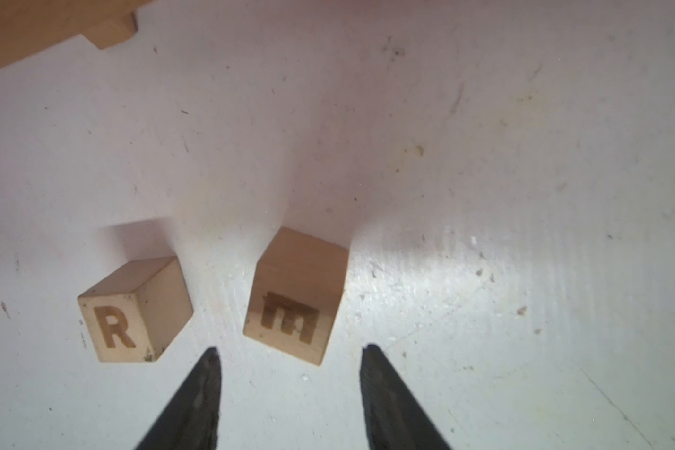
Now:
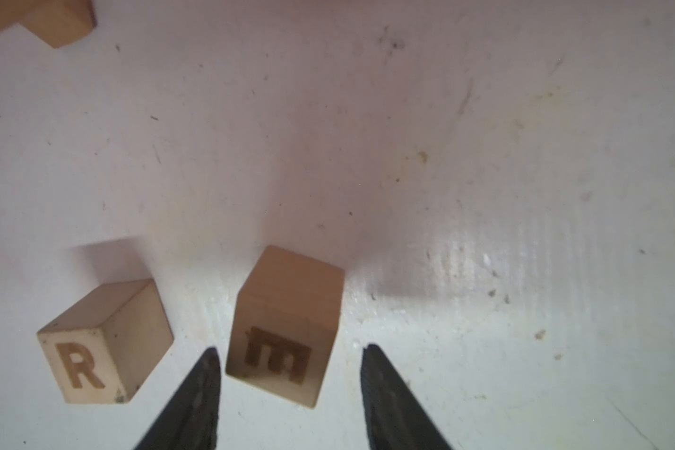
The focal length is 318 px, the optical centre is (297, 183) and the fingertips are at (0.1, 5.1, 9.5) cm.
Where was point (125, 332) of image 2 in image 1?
[154, 299]
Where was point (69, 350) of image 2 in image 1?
[106, 312]
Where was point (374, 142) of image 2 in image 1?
[377, 137]
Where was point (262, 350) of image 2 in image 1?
[276, 312]
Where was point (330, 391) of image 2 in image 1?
[334, 359]
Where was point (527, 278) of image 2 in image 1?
[510, 259]
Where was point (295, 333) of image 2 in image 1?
[305, 296]
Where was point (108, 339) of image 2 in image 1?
[140, 303]
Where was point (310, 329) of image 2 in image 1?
[318, 293]
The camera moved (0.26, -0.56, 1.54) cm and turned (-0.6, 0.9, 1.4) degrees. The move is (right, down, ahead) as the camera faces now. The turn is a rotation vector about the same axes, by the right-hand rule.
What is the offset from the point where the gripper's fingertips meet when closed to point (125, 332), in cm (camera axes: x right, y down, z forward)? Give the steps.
Match in image 1: (154, 299)
Lens distortion: small
Without the rotation = (154, 299) rotated by (0.6, -0.9, -1.4) degrees = (151, 300)
Parallax in y = 300 − 332 = -32 px
Pixels from centre = 300 − 183 = 117 px
Depth = (focal length × move down − pixels from centre × move ahead) / parallax = (318 × (-0.56) − 117 × 1.54) / (-32) = (-178.08 − 180.18) / (-32) = -358.26 / (-32) = 11.2 cm
Right of the camera ≈ -6.0 cm
Down from the camera ≈ 4.9 cm
From the fingertips = (right, down, depth) − fingertips = (-6.0, 4.9, 11.2) − (0.1, 5.1, 9.5) = (-6.1, -0.2, 1.7) cm
Would the fingertips close on that exact spot? no
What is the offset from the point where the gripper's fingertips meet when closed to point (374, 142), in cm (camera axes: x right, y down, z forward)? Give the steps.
Match in image 1: (377, 137)
Lens distortion: small
Without the rotation = (377, 137) rotated by (0.6, -0.9, -1.4) degrees = (371, 132)
Parallax in y = 132 − 142 = -10 px
Pixels from centre = 132 − 183 = -51 px
Depth = (focal length × move down − pixels from centre × move ahead) / parallax = (318 × (-0.56) − (-51) × 1.54) / (-10) = (-178.08 − (-78.54)) / (-10) = -99.54 / (-10) = 10.0 cm
Right of the camera = (x − centre x) × depth / focal length = (374 − 297) × 10.0 / 318 = 2.4 cm
Down from the camera = (y − centre y) × depth / focal length = (142 − 183) × 10.0 / 318 = -1.3 cm
From the fingertips = (right, down, depth) − fingertips = (2.4, -1.3, 10.0) − (0.1, 5.1, 9.5) = (2.3, -6.4, 0.5) cm
Would the fingertips close on that exact spot? no
